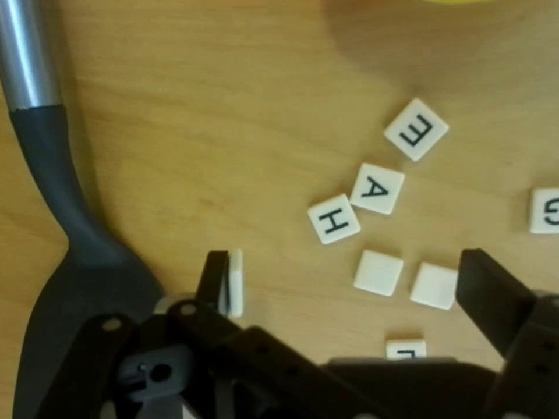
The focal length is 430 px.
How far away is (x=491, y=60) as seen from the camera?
167 millimetres

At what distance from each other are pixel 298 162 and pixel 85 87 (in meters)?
0.10

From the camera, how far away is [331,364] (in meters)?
0.10

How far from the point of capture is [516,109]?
171 millimetres

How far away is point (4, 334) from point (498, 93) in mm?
285

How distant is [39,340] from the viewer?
0.707 ft

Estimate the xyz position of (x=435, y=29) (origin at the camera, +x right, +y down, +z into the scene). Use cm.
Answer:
(6.0, -6.9, 16.6)

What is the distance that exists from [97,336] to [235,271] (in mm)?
109

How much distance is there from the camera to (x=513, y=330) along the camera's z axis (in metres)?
0.13

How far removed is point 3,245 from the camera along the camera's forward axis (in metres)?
0.23

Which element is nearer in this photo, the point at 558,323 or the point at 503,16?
the point at 558,323

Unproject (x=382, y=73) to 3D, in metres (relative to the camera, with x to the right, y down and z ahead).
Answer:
(0.041, -0.055, 0.174)

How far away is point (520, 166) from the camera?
0.583 feet

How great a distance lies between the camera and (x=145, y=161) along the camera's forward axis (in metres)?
0.20

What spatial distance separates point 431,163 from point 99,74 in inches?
5.93

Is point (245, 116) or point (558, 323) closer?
point (558, 323)

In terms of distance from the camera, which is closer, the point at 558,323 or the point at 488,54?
the point at 558,323
